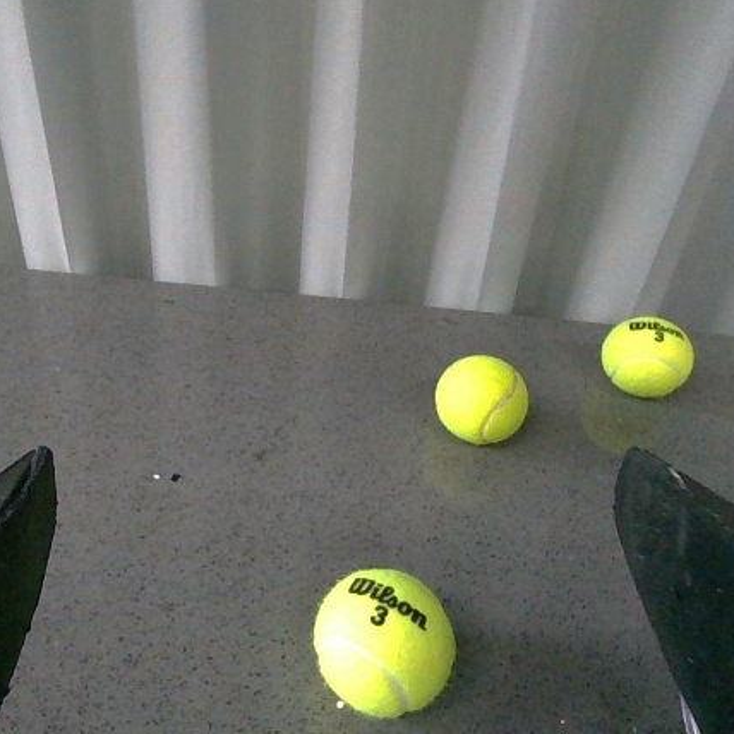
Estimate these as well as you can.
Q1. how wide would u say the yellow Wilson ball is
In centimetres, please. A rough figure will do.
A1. 7

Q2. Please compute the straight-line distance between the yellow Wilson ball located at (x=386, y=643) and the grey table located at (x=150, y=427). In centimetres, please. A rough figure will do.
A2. 27

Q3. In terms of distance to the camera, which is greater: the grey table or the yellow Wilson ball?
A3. grey table

